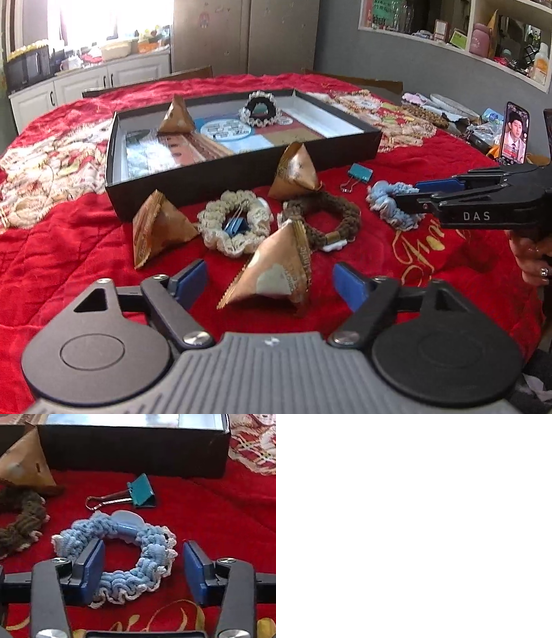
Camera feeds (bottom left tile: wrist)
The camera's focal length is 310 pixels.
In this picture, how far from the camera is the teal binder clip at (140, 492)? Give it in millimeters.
217 mm.
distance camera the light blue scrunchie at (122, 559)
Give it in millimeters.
It's roughly 179 mm from the lens.
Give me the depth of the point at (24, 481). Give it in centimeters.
20.8 cm or so.
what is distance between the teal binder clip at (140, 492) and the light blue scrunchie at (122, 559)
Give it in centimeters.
About 5.8 cm.
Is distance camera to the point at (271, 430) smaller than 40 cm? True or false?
true
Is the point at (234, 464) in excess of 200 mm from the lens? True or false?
true
